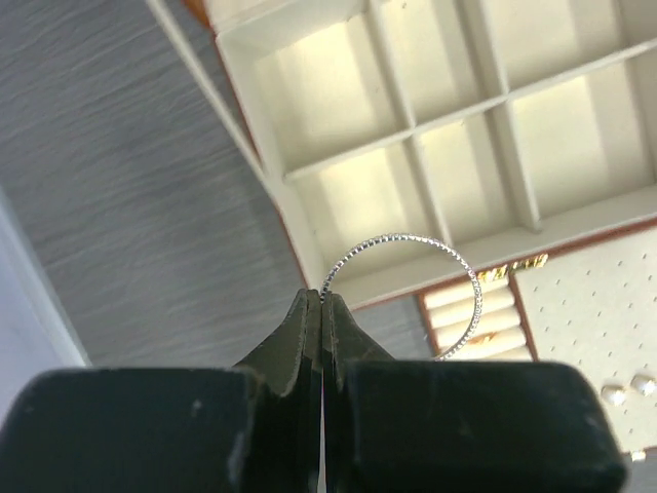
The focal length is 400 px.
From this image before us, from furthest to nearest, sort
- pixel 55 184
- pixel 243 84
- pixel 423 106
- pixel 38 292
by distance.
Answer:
pixel 38 292 → pixel 55 184 → pixel 423 106 → pixel 243 84

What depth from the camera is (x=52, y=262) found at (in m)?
0.317

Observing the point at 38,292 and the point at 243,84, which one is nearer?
the point at 243,84

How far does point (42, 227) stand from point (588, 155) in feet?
1.295

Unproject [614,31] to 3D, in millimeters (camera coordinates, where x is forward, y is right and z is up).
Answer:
(234, 167, 127)

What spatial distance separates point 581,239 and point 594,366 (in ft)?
0.350

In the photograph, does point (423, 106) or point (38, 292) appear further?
point (38, 292)

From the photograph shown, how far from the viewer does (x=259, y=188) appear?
0.939ft

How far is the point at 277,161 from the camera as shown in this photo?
0.261 m

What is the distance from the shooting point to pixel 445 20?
0.244 meters

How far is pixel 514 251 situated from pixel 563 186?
2.99 inches

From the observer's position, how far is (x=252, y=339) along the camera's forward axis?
31.2 cm

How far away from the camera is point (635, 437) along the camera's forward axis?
26.9cm

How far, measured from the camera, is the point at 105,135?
29.0 centimetres

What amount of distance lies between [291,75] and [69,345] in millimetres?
282

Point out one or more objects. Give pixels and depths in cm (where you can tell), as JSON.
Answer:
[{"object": "wooden cream-lined box", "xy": [411, 128], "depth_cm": 23.5}, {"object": "thin silver hoop bracelet", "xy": [477, 293]}]

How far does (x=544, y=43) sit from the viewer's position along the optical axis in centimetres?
24.1

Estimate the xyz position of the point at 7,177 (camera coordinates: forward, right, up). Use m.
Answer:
(0.305, -0.247, 0.055)
